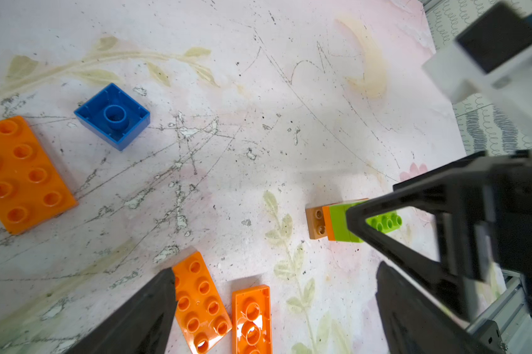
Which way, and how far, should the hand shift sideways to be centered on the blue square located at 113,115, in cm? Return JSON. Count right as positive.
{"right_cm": -12.1}

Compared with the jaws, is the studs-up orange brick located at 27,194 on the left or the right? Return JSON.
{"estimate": "left"}

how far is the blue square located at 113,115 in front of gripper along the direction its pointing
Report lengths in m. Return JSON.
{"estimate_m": 0.091}

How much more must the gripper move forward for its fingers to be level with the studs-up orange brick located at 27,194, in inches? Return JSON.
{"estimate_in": 1.7}

